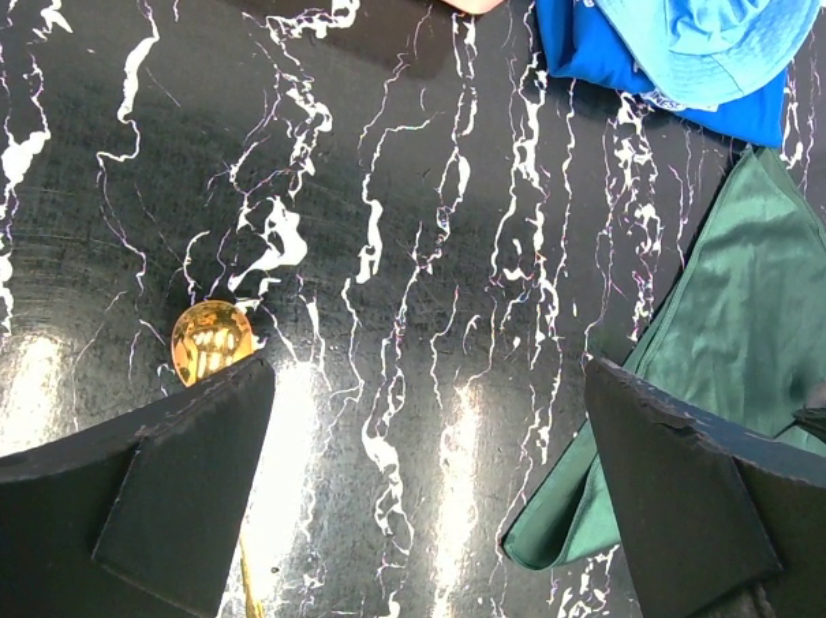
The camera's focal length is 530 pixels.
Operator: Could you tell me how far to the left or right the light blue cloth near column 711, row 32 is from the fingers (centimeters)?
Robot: Right 22.7 cm
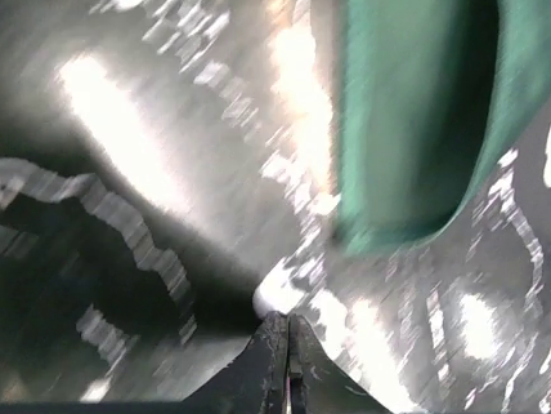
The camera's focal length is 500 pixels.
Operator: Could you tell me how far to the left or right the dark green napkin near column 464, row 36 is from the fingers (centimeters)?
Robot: Right 5.3 cm
